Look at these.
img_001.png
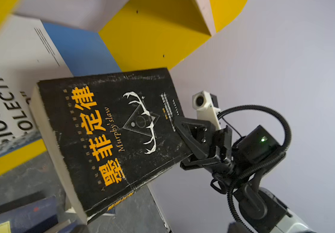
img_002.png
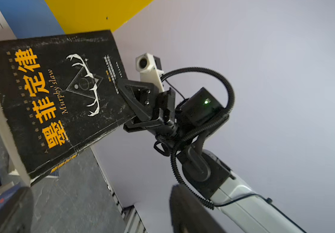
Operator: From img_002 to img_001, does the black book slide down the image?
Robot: Yes
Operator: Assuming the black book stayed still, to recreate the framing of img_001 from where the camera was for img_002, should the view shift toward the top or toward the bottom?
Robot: Toward the top
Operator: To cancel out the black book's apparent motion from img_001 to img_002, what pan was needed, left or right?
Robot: Left
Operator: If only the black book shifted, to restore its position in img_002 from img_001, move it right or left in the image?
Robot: Left
